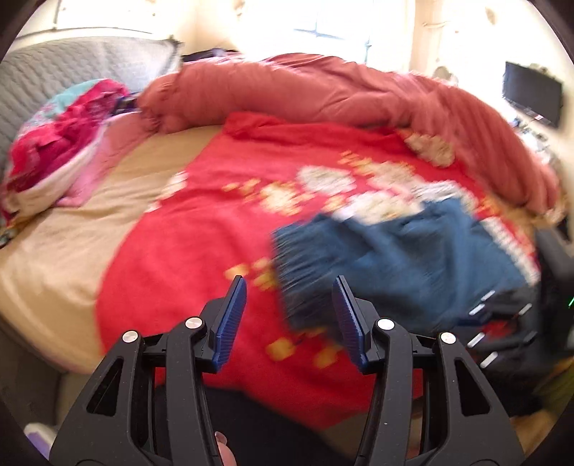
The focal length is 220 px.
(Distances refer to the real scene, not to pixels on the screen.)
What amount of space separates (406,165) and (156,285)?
0.629 metres

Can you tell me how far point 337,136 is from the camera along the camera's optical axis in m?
0.591

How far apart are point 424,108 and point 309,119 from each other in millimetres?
410

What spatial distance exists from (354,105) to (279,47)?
102.05 inches

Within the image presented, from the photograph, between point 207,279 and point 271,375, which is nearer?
point 271,375

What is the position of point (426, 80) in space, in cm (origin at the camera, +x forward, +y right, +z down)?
(59.9, 55.7, -59.6)

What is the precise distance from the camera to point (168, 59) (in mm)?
1152

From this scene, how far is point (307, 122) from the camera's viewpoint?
616 millimetres

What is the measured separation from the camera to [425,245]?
0.743 ft

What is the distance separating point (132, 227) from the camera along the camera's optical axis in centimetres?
26.1

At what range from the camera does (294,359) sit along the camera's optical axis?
0.537 ft

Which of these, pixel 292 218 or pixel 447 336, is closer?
pixel 447 336

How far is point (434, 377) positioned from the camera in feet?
0.177

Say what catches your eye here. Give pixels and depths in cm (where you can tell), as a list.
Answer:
- blanket (200, 251): 23.9 cm
- black screen (530, 93)
- pants (395, 257)

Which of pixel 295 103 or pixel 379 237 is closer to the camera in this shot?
pixel 379 237

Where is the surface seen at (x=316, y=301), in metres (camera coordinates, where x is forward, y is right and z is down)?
(0.184, 0.026, 0.063)

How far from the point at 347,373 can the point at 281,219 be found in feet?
0.709

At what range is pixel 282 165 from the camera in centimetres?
45.4
